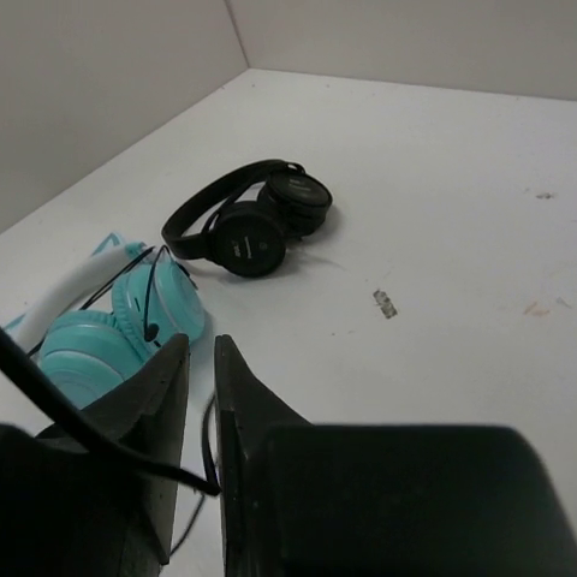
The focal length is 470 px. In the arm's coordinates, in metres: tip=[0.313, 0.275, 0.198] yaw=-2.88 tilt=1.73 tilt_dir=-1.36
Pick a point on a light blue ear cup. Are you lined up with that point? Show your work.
Light blue ear cup: at (89, 357)
Where the gripper would land, going straight down: (317, 555)
Error right in the image ≈ -0.134 m
Error up in the image ≈ 0.124 m
Image right, in the arm's axes = (cos(yaw), sin(yaw)) = (cos(-2.88), sin(-2.88)) = (-0.966, -0.259)
Image up, in the arm's axes = (-sin(yaw), cos(yaw)) = (0.259, -0.966)
Move = error right * image right + error up * image up = -0.134 * (-0.966, -0.259) + 0.124 * (0.259, -0.966) = (0.162, -0.085) m
Target = tip + move = (0.313, 0.275) + (0.162, -0.085) = (0.475, 0.190) m
Length of the move = sqrt(0.162^2 + (-0.085)^2) = 0.183 m
Lined up (within 0.02 m)? 0.183 >= 0.02, so no
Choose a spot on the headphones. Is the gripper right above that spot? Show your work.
Headphones: at (244, 237)
Where the gripper would land, going straight down: (317, 555)
Error right in the image ≈ -0.017 m
Error up in the image ≈ 0.238 m
Image right, in the arm's axes = (cos(yaw), sin(yaw)) = (cos(-2.88), sin(-2.88)) = (-0.966, -0.259)
Image up, in the arm's axes = (-sin(yaw), cos(yaw)) = (0.259, -0.966)
Move = error right * image right + error up * image up = -0.017 * (-0.966, -0.259) + 0.238 * (0.259, -0.966) = (0.078, -0.226) m
Target = tip + move = (0.313, 0.275) + (0.078, -0.226) = (0.391, 0.049) m
Length of the move = sqrt(0.078^2 + (-0.226)^2) = 0.239 m
Lined up (within 0.02 m)? 0.239 >= 0.02, so no
